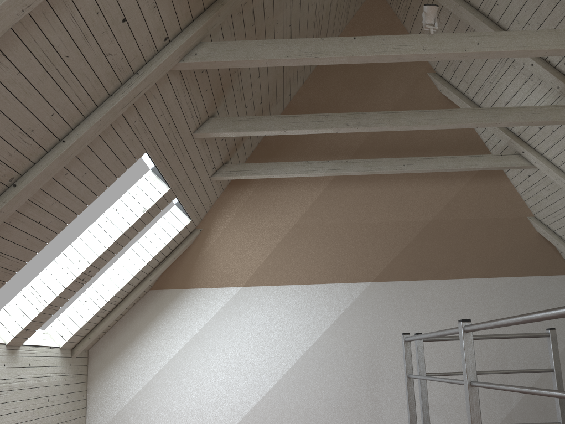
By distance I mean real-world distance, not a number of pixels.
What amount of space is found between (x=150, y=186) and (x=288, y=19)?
1142 mm

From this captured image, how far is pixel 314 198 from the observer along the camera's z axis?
353 cm

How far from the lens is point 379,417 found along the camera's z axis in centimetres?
345

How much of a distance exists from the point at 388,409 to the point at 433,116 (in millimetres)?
2138

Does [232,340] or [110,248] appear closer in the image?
[110,248]

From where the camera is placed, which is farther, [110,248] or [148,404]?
[148,404]

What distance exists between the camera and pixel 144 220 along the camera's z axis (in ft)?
9.22

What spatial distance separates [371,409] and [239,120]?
230 cm

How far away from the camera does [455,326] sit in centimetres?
365

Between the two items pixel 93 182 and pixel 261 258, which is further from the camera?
pixel 261 258

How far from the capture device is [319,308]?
146 inches

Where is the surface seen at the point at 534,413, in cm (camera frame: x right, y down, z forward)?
(188, 149, 345)

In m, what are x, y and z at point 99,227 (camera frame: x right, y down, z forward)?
(-1.02, 0.09, 2.73)

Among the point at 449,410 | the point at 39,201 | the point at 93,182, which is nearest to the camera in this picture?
the point at 39,201

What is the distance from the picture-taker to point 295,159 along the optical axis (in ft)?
11.3

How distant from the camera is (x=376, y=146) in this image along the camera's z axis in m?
3.41

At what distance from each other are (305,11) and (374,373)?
8.11 ft

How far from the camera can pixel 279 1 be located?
7.72ft

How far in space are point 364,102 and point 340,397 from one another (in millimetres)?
2098

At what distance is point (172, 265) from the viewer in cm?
368

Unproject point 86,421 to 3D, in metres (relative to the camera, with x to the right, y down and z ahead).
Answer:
(-1.46, 1.55, 3.45)

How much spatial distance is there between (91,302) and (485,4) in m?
2.91

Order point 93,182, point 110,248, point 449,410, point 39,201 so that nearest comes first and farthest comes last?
point 39,201
point 93,182
point 110,248
point 449,410
